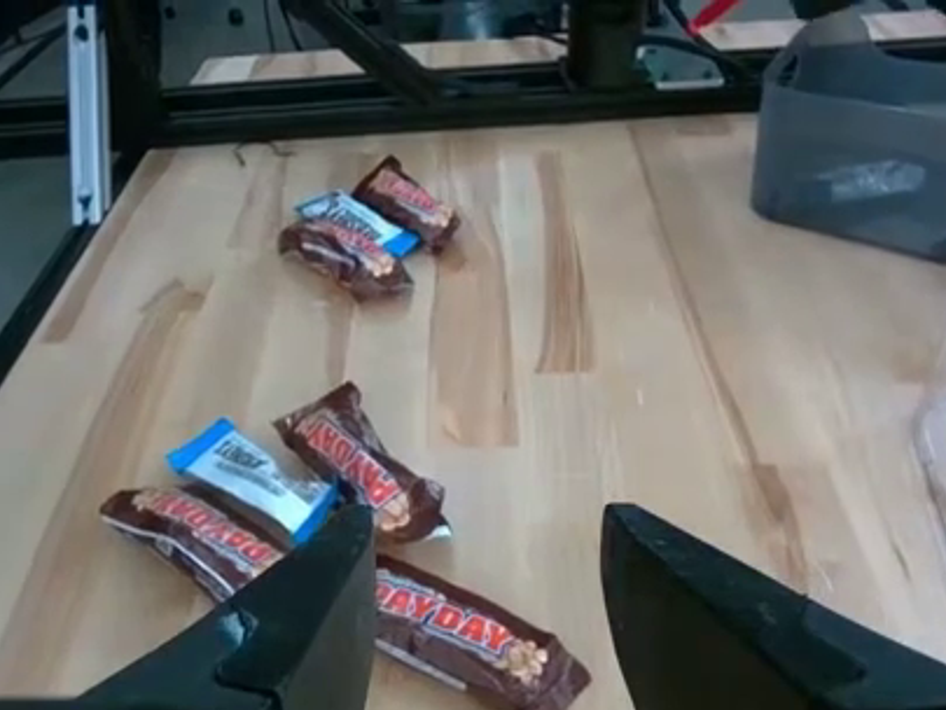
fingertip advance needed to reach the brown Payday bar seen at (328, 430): 21.2 cm
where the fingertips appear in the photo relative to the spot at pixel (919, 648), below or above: above
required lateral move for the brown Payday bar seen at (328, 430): left
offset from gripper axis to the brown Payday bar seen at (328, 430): left 5.7 cm and down 6.7 cm
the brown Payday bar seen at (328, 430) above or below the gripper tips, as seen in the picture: above
